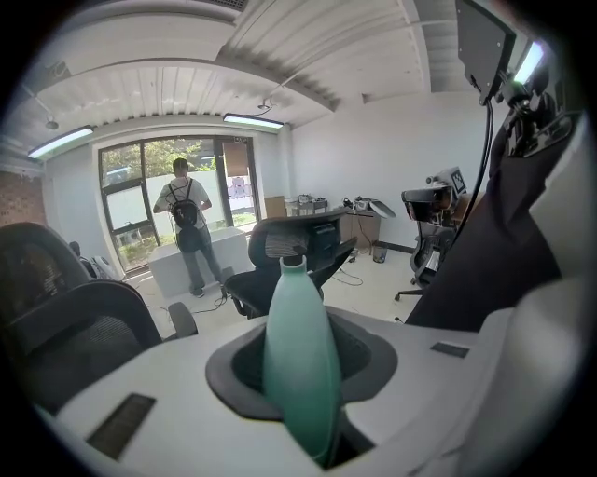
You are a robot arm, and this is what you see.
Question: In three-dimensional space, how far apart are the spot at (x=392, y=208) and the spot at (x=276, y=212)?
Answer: Approx. 13.9 ft

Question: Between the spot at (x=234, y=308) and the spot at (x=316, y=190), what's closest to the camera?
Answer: The spot at (x=234, y=308)

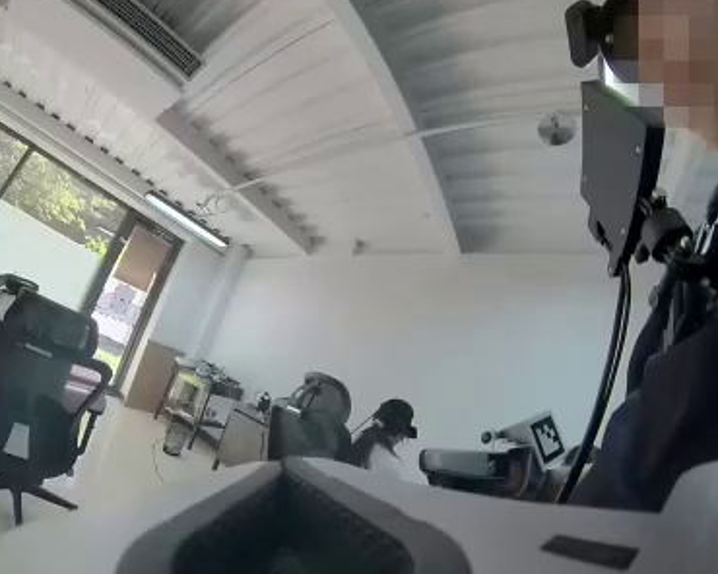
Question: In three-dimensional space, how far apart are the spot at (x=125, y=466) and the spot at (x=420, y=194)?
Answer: Approx. 18.0 ft

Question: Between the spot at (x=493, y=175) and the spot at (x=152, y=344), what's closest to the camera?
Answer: The spot at (x=493, y=175)

